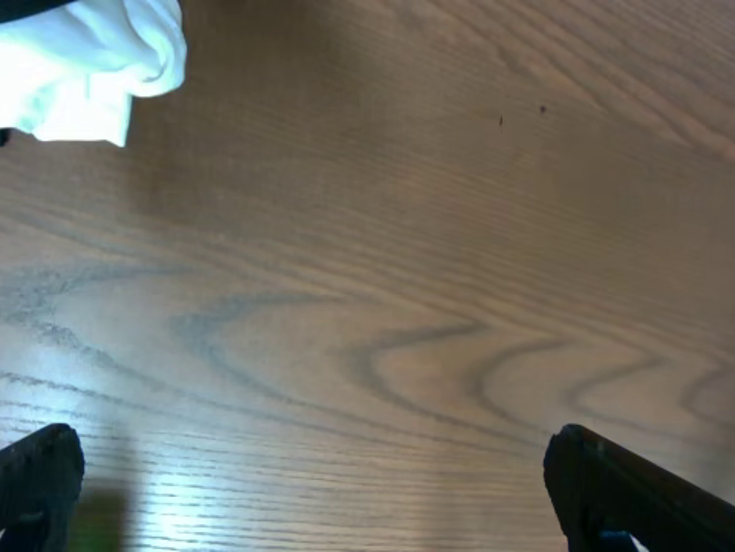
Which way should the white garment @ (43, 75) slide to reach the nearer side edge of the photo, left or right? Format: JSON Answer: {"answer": "left"}
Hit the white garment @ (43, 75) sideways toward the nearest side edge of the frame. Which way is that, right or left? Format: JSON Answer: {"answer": "left"}
